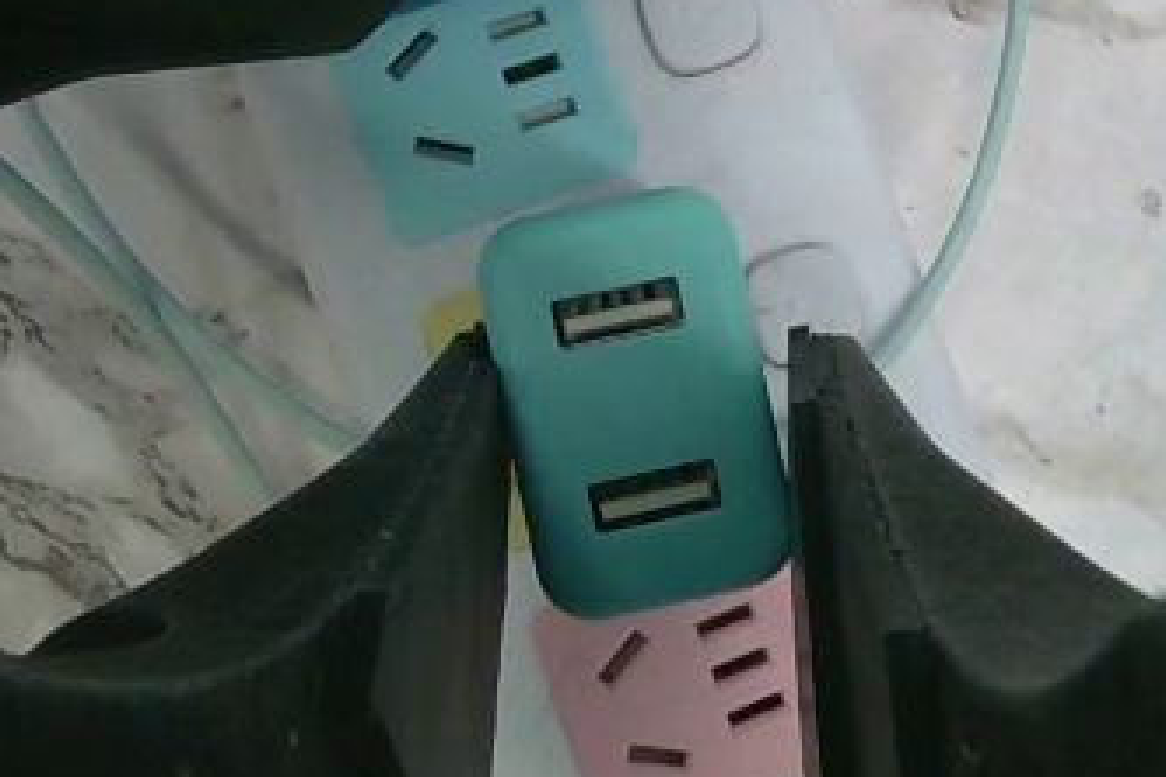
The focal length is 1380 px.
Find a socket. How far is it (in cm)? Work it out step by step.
Position in the image: (484, 99)
Edge pixels: (361, 147), (606, 62)
Size in the image = √((606 − 361)² + (147 − 62)²) = 259 px
Physical size ≈ 3.4 cm
Distance = focal length × physical size / size in the image = 1380 × 3.4 / 259 = 18.1 cm
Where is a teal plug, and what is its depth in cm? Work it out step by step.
Position in the image: (618, 302)
Edge pixels: (596, 203), (676, 601)
Size in the image = √((676 − 596)² + (601 − 203)²) = 406 px
Physical size ≈ 3.9 cm
Distance = focal length × physical size / size in the image = 1380 × 3.9 / 406 = 13.3 cm
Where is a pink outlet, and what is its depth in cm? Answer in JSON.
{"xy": [677, 701], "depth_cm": 18.7}
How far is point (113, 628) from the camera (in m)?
0.07
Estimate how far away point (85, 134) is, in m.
0.20
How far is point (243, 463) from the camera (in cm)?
20.0
